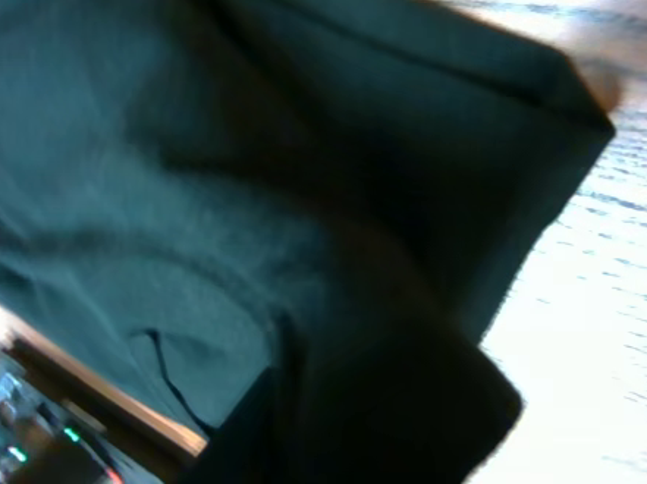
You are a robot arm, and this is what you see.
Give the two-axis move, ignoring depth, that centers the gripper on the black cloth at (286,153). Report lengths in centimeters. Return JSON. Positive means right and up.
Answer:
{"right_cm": -0.7, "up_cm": 3.4}
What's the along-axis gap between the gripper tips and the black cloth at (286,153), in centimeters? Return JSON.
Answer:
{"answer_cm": 5.0}
